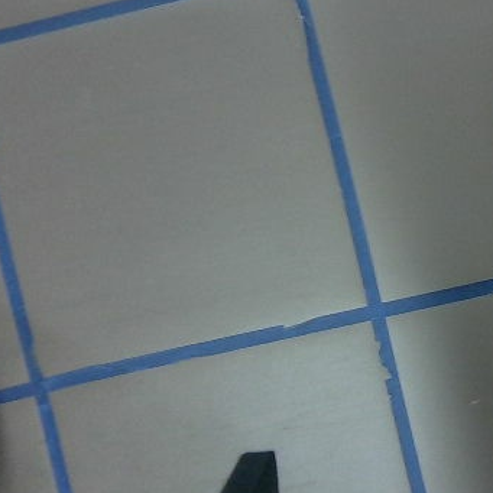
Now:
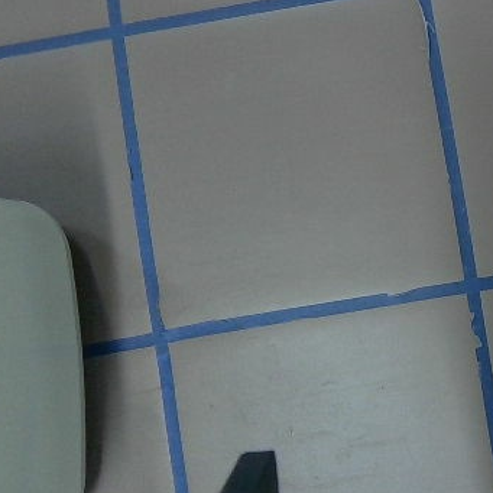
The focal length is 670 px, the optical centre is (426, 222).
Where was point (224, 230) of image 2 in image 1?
[98, 266]
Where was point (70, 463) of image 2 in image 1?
out of view
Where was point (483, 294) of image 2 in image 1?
[389, 320]
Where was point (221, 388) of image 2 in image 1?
[110, 438]
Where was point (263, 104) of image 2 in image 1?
[129, 122]
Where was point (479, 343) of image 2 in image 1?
[388, 374]
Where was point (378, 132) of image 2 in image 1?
[259, 145]
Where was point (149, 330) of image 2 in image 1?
[26, 379]
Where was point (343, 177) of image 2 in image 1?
[224, 198]
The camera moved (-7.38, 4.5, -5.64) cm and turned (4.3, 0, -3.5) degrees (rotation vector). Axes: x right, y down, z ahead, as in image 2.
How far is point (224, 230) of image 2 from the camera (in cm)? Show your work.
Same point in image 1: (98, 266)
Lens distortion: small
Corrected for the turn = (98, 266) rotated by (-4.3, 0, 3.5) degrees = (92, 296)
Disparity in x = 92 - 224 = -132 px
Pixels from centre = 92 - 426 = -334 px
Depth = (focal length * move right - pixels from centre * move ahead) / disparity = (670 * (-7.38) - (-334) * (-5.64)) / (-132) = (-4944.6 - 1883.76) / (-132) = -6828.36 / (-132) = 51.7 cm
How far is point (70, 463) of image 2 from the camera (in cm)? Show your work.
Same point in image 1: out of view, so can't triangulate
Depth ~ 47.1 cm
